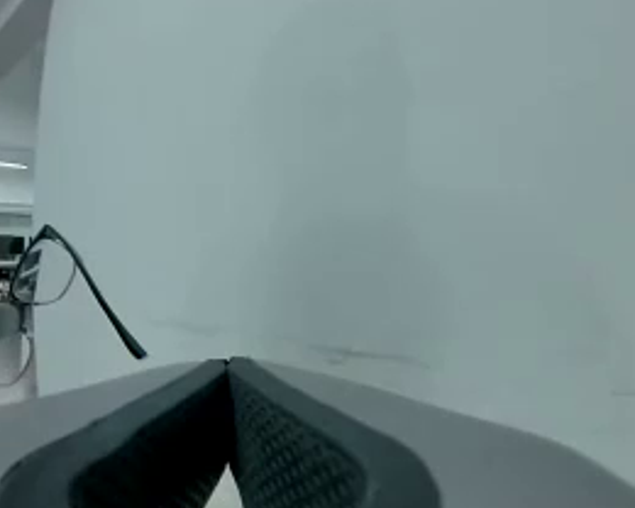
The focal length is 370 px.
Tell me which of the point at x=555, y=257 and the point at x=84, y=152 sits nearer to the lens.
the point at x=555, y=257
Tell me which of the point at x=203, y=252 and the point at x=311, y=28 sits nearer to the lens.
the point at x=311, y=28
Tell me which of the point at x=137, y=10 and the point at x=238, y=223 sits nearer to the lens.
the point at x=238, y=223
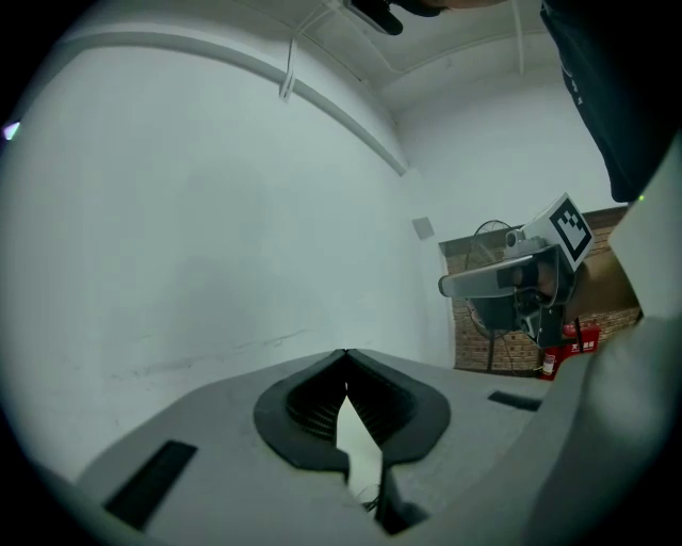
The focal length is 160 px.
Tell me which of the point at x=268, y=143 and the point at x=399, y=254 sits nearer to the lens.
the point at x=268, y=143
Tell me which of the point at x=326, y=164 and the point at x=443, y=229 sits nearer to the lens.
the point at x=326, y=164
